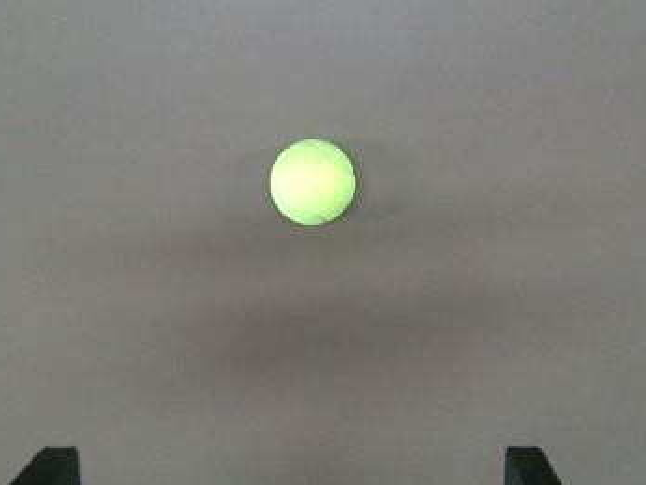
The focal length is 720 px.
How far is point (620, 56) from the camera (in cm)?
57.0
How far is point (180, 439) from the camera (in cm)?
63.6
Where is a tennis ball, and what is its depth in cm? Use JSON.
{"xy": [310, 183], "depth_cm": 53.8}
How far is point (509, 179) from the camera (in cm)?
58.9
